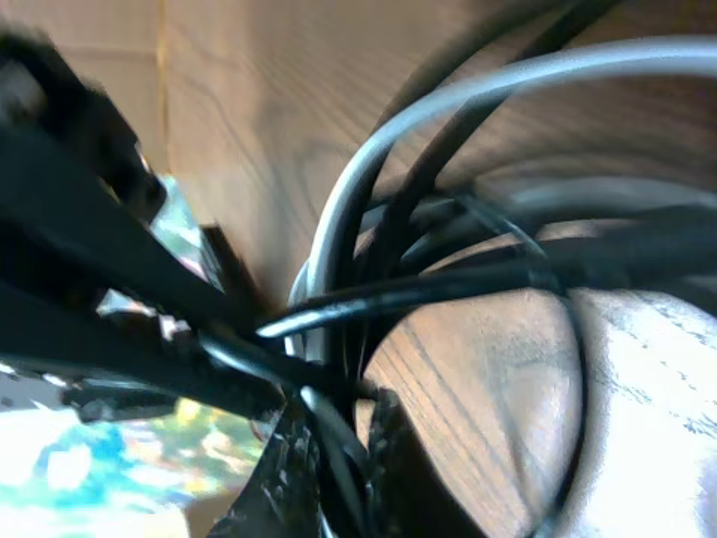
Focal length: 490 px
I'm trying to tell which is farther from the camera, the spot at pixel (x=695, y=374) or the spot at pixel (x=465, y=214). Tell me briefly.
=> Farther: the spot at pixel (x=465, y=214)
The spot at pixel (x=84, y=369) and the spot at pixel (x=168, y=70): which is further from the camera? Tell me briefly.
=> Probably the spot at pixel (x=168, y=70).
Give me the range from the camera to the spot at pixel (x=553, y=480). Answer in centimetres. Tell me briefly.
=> Looks like 17.8 cm.
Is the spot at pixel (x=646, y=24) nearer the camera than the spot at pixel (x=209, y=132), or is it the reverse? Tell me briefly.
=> The spot at pixel (x=646, y=24), it seems.
